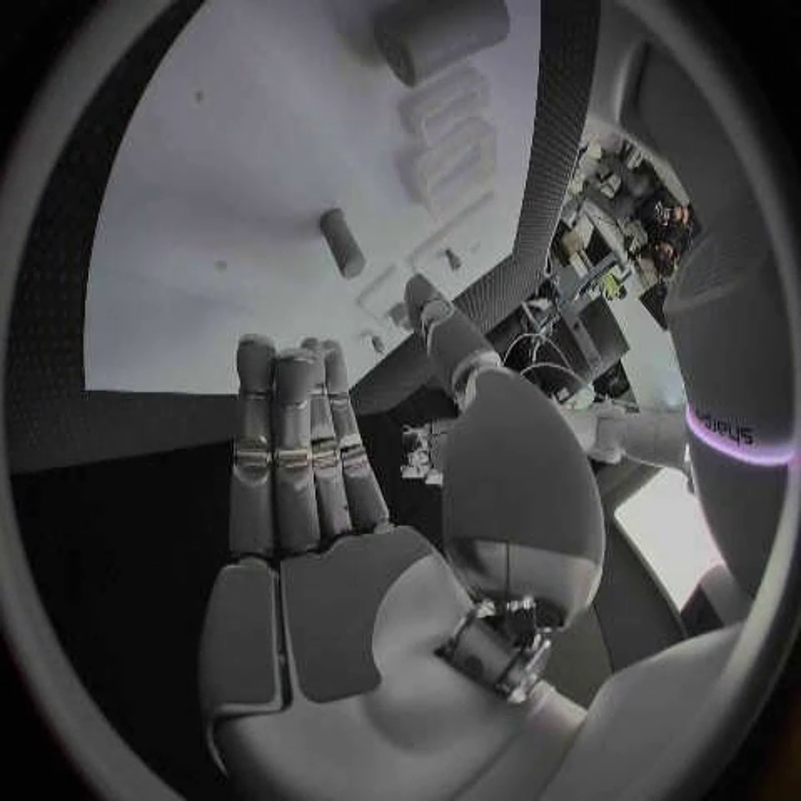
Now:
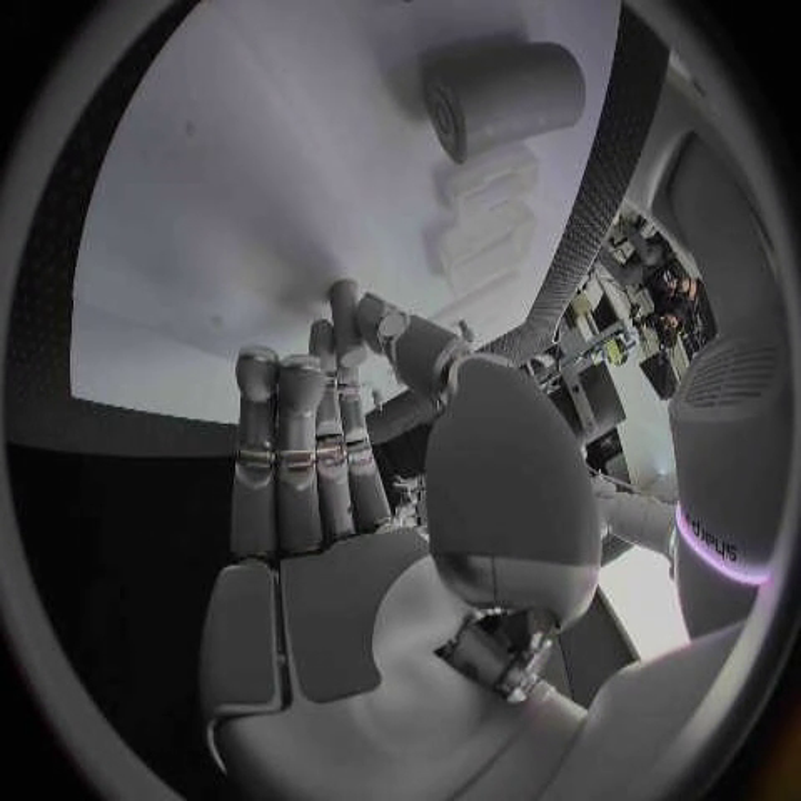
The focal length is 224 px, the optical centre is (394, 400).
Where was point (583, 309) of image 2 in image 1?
[575, 247]
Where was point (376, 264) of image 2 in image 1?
[358, 195]
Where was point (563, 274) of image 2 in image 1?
[541, 195]
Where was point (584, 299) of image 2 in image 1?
[575, 236]
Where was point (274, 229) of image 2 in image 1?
[268, 171]
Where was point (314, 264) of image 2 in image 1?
[304, 199]
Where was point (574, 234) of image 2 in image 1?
[544, 152]
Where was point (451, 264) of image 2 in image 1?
[427, 188]
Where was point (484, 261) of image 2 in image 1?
[458, 182]
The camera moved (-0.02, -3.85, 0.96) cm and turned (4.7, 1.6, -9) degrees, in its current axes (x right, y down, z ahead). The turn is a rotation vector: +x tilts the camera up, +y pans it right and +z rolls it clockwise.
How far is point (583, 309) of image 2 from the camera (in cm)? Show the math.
Match in image 1: (575, 247)
Lens distortion: too large to triangulate
Depth ≈ 105.1 cm
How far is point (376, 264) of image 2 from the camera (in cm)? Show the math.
Match in image 1: (358, 195)
Lens distortion: too large to triangulate
Depth ≈ 12.8 cm
